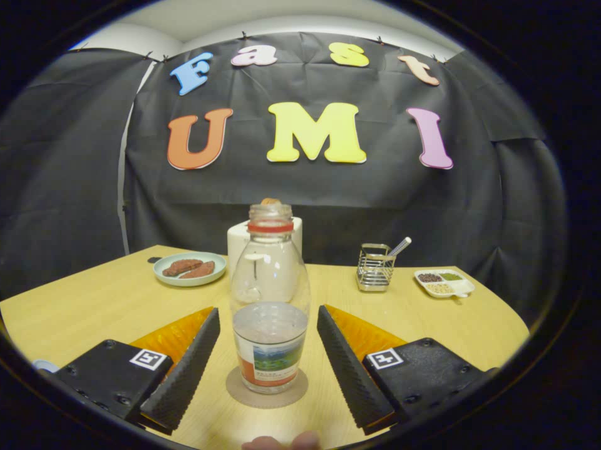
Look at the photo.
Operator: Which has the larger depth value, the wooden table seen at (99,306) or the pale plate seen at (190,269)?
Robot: pale plate
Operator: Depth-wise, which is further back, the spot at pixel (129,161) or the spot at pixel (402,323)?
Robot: spot at pixel (129,161)
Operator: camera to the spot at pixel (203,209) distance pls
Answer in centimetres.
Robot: 72.2
